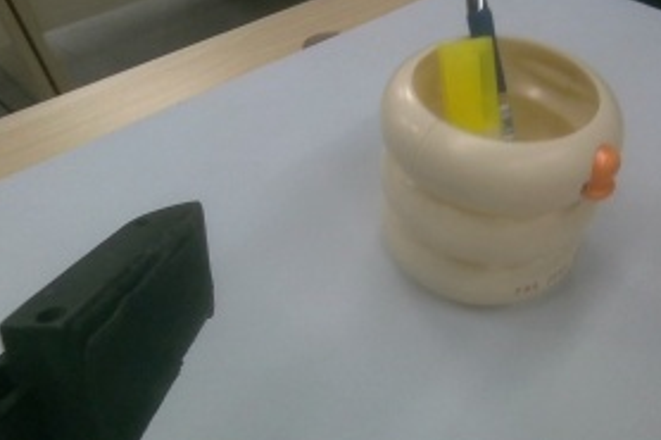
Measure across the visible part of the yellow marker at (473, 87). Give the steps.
Physical size ~ 2.3 cm
Edge pixels: (444, 90), (496, 85)
Size in pixels = sqrt((496 - 444)**2 + (90 - 85)**2) = 52 px
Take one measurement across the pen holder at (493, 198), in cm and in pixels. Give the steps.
Physical size ~ 9.5 cm
Edge pixels: (383, 171), (614, 171)
Size in pixels = 614 - 383 = 231 px
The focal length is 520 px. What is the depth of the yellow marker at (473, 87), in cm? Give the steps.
Depth = focal length * physical size / size in pixels = 520 * 2.3 / 52 = 23.0 cm
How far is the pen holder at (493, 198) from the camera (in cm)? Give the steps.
Depth = focal length * physical size / size in pixels = 520 * 9.5 / 231 = 21.4 cm
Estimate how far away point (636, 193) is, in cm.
31.1
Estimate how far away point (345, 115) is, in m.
0.359
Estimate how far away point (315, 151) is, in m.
0.331
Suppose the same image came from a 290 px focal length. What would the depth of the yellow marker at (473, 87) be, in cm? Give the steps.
Depth = focal length * physical size / size in pixels = 290 * 2.3 / 52 = 12.8 cm
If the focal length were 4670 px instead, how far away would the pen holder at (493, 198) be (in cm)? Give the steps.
Depth = focal length * physical size / size in pixels = 4670 * 9.5 / 231 = 192.1 cm
